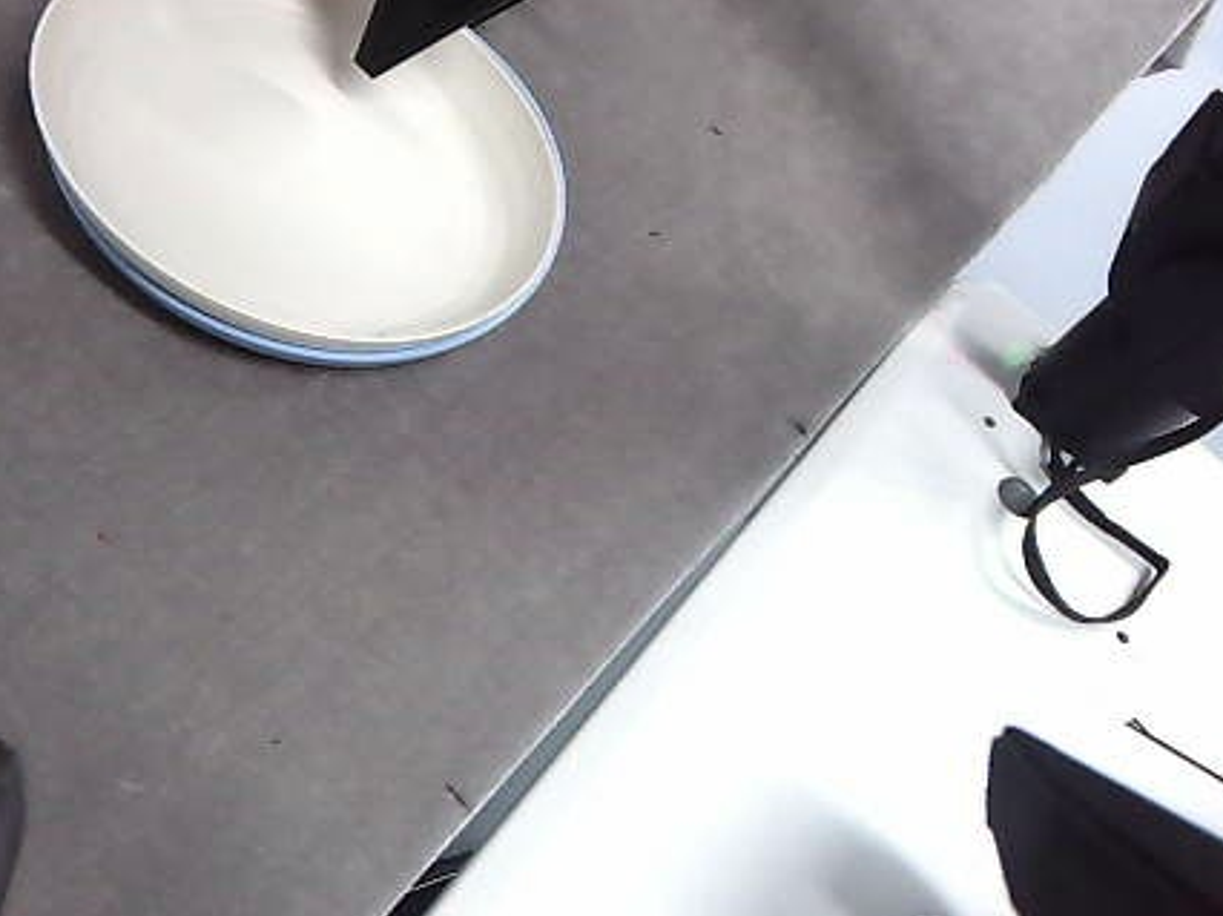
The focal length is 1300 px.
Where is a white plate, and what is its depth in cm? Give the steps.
Position in the image: (337, 211)
Opposite edges: (51, 7), (534, 289)
Apparent span = √((534 − 51)² + (289 − 7)²) = 559 px
Actual span ≈ 20.4 cm
Distance = focal length × actual span / apparent span = 1300 × 20.4 / 559 = 47.4 cm
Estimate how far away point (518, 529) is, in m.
0.474
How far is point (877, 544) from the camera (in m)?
0.521
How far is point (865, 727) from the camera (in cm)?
47.7
